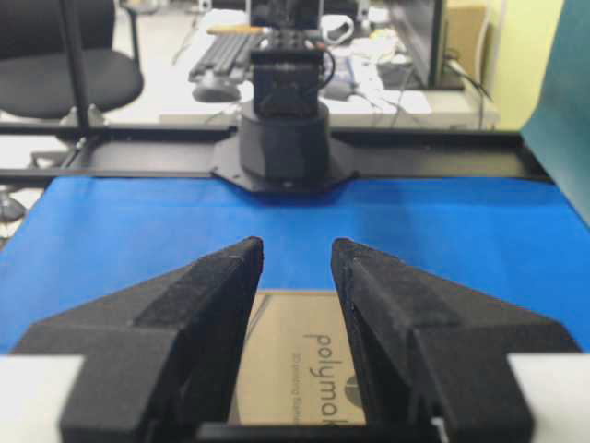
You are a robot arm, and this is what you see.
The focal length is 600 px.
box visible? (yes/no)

Yes

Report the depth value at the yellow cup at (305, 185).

Not in the image

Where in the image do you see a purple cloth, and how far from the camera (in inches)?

No purple cloth visible

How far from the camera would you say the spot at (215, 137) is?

28.0 in

